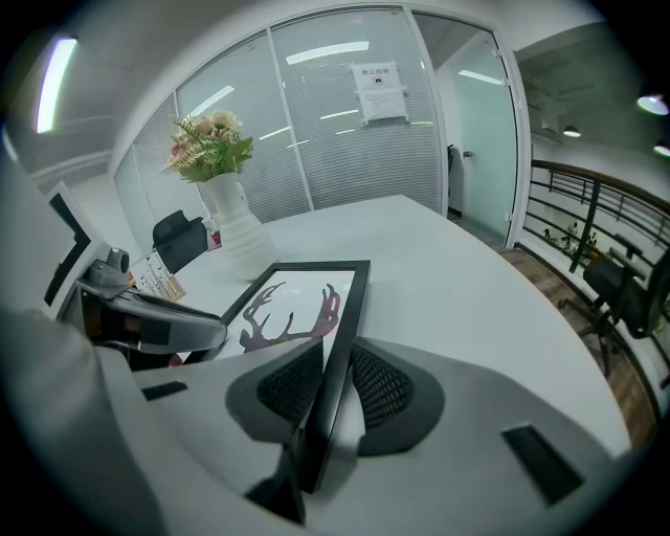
Find the depth of the spot at pixel column 400, row 224. [m] 0.376
How far away from the viewer does the spot at pixel column 427, row 174 sit in m? 1.053
what is distance between the spot at pixel column 400, row 224 and the spot at pixel column 427, row 174
[m] 1.065
Is distance camera to the spot at pixel column 455, row 161 smaller than 1 m? Yes or no? No.
